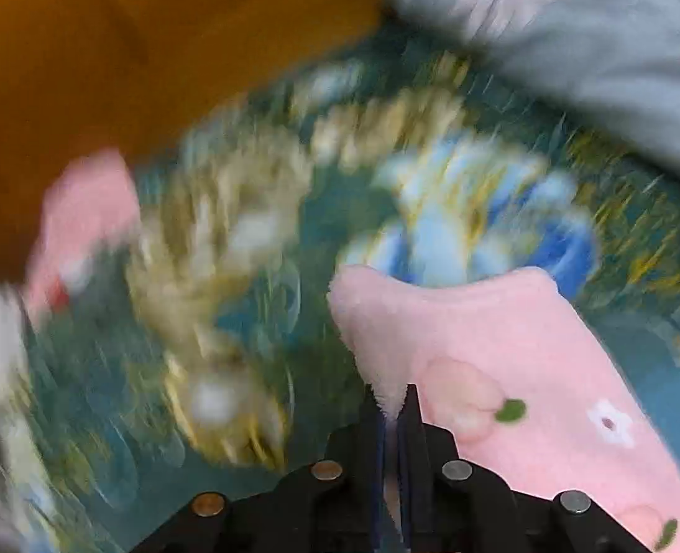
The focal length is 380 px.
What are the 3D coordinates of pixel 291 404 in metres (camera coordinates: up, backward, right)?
(-0.085, -0.244, -0.034)

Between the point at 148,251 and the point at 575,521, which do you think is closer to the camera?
the point at 575,521

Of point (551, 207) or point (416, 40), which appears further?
point (416, 40)

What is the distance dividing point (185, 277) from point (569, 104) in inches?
15.06

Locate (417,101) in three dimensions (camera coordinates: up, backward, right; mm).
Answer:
(180, -356, 76)

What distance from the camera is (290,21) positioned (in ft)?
1.28

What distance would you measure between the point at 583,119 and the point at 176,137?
47.0 cm

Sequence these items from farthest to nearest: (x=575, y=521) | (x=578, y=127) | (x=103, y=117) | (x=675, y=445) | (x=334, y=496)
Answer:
(x=103, y=117)
(x=578, y=127)
(x=675, y=445)
(x=334, y=496)
(x=575, y=521)

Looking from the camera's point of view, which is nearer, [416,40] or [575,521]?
[575,521]

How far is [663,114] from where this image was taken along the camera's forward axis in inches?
8.25

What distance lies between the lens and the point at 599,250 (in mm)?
226

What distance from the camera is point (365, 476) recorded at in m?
0.08

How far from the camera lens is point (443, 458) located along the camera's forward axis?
0.285 feet

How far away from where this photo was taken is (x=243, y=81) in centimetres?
43.4

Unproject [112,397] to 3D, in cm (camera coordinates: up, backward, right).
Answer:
(-10.8, -29.5, -21.3)

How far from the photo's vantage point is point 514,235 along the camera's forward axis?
25.3cm

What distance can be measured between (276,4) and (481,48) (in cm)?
24.1

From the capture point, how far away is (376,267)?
272 mm

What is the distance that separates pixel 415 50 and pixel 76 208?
46.5cm

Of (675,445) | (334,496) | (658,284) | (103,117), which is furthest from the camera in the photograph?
(103,117)

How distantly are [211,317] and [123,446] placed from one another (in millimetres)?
143

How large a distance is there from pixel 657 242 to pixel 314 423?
0.28 meters

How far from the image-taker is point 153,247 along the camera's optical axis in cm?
36.3
